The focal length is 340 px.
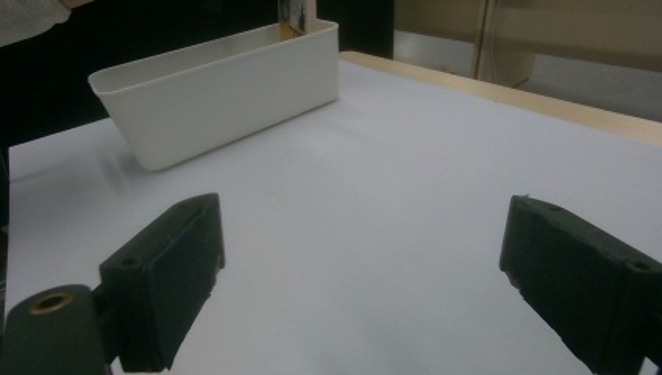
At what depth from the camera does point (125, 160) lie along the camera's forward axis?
0.39 meters

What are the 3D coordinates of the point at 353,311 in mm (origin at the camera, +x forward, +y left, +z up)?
(211, -14, -78)

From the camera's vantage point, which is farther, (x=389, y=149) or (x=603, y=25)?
(x=603, y=25)

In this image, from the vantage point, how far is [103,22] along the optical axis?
53.3 cm

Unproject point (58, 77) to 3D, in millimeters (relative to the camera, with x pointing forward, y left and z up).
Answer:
(526, 425, 171)

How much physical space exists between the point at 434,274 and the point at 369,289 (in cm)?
4.5

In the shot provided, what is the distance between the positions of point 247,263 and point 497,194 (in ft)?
0.68

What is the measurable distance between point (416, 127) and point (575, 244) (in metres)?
0.33

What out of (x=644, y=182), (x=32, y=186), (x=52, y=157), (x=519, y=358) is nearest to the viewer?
(x=519, y=358)

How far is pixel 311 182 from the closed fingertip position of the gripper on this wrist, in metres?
0.21

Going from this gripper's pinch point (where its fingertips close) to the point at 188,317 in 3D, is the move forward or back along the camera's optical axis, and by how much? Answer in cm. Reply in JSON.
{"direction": "back", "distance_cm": 3.7}

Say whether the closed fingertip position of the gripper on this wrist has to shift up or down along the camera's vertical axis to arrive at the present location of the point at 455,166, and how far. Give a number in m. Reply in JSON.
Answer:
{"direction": "up", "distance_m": 0.026}

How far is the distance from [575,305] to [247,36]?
46.7 centimetres

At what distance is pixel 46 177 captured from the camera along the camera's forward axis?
1.254 ft

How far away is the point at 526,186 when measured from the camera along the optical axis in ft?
0.94

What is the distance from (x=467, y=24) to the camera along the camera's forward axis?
1749 mm

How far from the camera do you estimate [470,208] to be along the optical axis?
0.27m

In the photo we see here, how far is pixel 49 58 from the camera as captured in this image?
0.51 metres

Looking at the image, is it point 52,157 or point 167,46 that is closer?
point 52,157

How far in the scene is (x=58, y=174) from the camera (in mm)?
383

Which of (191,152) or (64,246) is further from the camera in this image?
(191,152)

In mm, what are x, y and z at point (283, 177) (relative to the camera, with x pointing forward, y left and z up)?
(334, 46, 10)

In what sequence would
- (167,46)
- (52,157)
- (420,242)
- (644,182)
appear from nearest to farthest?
1. (420,242)
2. (644,182)
3. (52,157)
4. (167,46)

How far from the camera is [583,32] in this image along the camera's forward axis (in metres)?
1.38

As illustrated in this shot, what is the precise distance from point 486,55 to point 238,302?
193.8 cm

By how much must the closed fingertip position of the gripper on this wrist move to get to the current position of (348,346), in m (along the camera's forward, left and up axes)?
(0.081, -0.002, -0.084)

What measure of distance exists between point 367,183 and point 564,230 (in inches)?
9.40
